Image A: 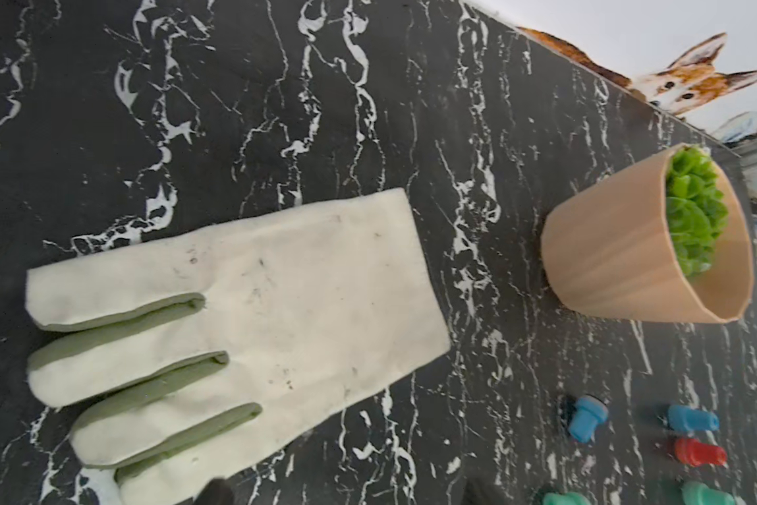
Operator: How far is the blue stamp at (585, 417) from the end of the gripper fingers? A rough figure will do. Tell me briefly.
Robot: About 38cm straight-line.
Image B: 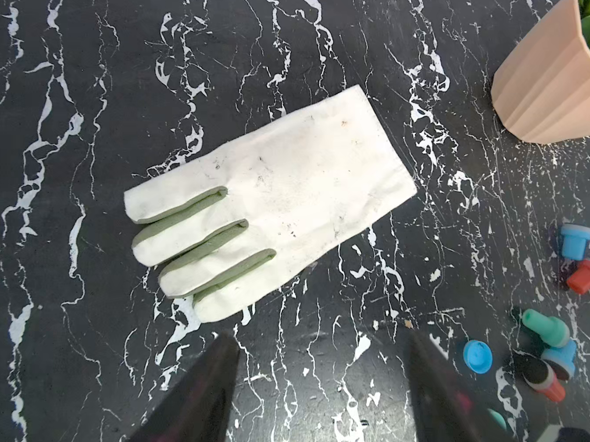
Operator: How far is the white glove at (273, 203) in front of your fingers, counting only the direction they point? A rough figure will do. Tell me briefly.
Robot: The white glove at (273, 203): 18cm.
